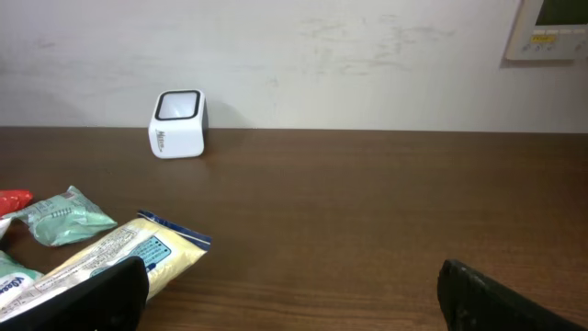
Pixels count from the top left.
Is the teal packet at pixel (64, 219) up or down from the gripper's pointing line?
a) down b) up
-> a
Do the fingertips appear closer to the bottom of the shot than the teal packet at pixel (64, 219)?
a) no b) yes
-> b
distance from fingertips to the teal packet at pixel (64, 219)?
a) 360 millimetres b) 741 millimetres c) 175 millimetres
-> a
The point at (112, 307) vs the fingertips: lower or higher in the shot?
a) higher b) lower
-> b
